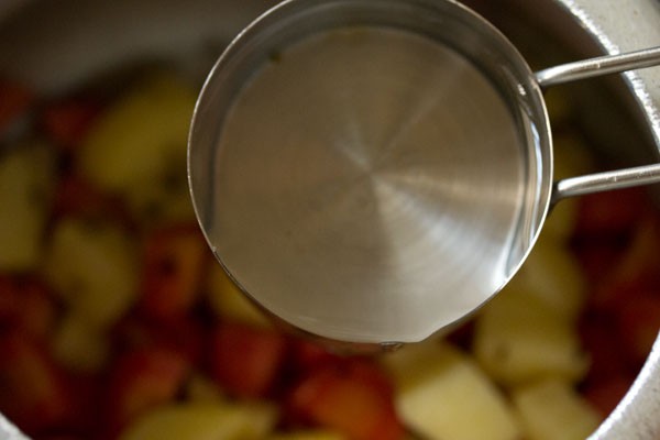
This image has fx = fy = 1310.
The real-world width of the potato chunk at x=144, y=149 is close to 36 mm.
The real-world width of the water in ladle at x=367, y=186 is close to 71 mm.
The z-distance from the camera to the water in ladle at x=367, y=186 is 298 mm.
